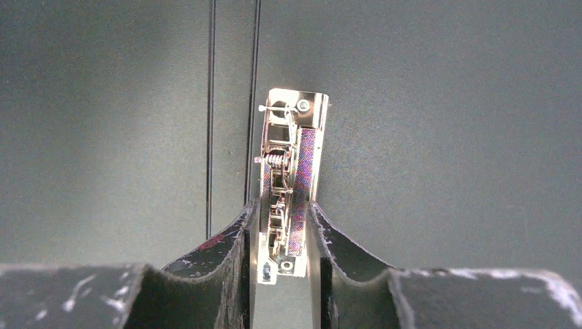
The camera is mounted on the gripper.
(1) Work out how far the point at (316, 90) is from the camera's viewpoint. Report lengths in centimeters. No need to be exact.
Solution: 14
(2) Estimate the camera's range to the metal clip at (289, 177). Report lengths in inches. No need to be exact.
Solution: 6
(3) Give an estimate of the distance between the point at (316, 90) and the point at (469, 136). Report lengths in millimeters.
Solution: 81
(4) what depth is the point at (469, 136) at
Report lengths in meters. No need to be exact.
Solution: 0.15
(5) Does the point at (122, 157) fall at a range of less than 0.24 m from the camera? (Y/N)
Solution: Y
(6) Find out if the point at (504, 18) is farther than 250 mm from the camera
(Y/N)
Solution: N
